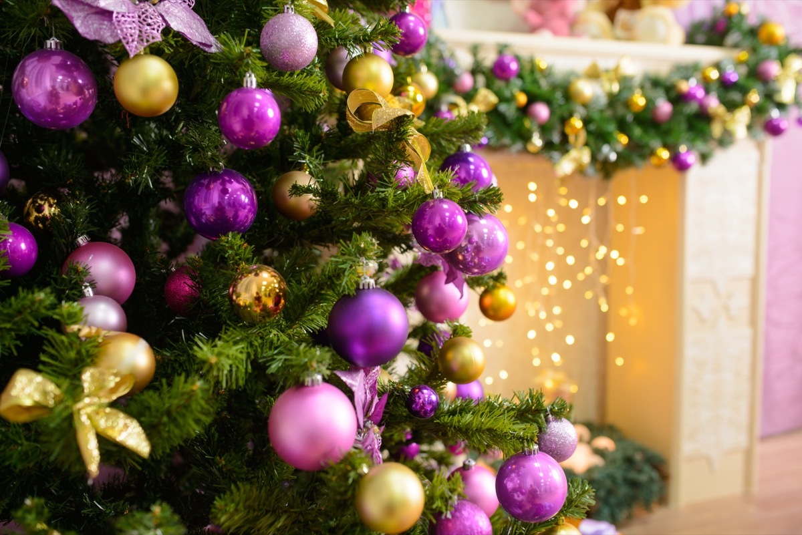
how wide would u say the gold ornament near column 146, row 85 is
A rough figure will do. Write numbers in words. -> Fifty-eight millimetres.
The gold ribbon bow near column 381, row 121 — real length? A rough figure will do. Write numbers in words. -> One hundred twenty-two millimetres.
Report the depth value at the gold ornament near column 146, row 85. A rough figure will do. Write numbers in words. -> Seven hundred thirty-five millimetres.
How much jaw opening does the frosted purple ornament near column 55, row 88 require? A rough figure will do. Write numbers in words. -> Seventy-seven millimetres.
